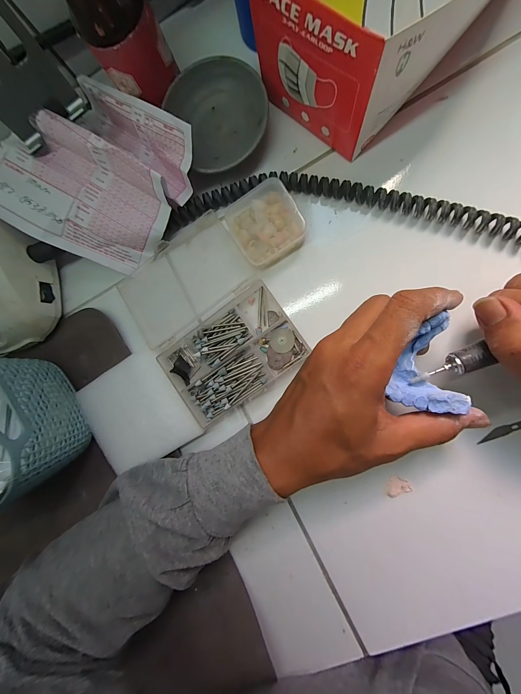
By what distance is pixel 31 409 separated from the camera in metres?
0.20

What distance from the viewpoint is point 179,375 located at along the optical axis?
9.33 inches

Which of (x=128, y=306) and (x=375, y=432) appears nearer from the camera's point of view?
(x=375, y=432)

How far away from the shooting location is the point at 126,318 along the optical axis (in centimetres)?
24.6

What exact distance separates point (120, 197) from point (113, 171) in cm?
2.1

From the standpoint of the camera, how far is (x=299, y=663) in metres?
0.24

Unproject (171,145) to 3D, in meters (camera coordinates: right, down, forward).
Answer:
(-0.071, -0.161, 0.209)

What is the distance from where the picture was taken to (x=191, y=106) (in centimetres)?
23.0

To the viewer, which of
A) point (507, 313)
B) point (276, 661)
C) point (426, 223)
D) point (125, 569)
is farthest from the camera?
point (276, 661)

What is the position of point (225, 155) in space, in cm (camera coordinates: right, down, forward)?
(-3.0, -16.8, 22.9)

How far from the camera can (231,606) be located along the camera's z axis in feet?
0.78

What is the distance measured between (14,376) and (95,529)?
136 millimetres

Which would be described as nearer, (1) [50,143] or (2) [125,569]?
(2) [125,569]

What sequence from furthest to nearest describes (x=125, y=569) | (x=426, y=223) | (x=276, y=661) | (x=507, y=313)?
1. (x=276, y=661)
2. (x=426, y=223)
3. (x=125, y=569)
4. (x=507, y=313)

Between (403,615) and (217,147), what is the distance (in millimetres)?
441

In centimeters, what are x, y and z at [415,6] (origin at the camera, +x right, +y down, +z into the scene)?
(10.4, -22.8, 17.4)

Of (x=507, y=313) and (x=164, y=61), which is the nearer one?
(x=507, y=313)

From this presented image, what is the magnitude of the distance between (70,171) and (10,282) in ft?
0.35

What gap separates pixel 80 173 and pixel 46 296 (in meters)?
0.11

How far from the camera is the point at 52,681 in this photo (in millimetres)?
166

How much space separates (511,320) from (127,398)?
0.29 metres

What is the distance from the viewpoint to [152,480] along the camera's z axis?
20.6 cm

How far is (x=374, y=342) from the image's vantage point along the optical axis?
0.498ft
